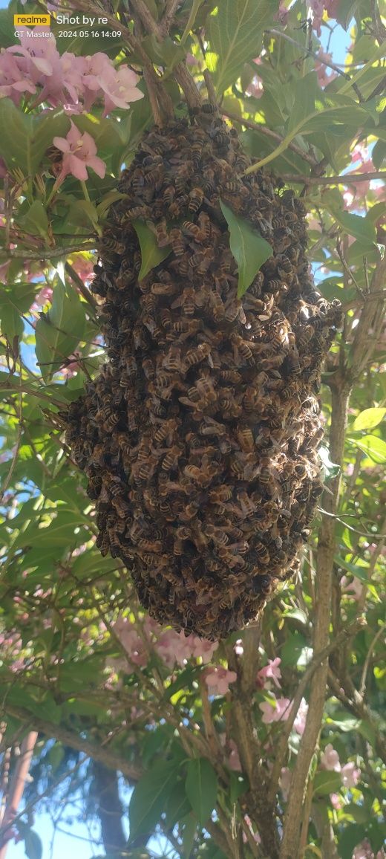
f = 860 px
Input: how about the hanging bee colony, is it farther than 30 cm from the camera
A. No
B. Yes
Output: B. Yes
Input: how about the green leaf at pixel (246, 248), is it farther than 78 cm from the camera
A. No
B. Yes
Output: A. No
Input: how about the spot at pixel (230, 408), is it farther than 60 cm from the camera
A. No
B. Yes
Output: A. No
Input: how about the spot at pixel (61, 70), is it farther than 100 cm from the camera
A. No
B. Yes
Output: A. No
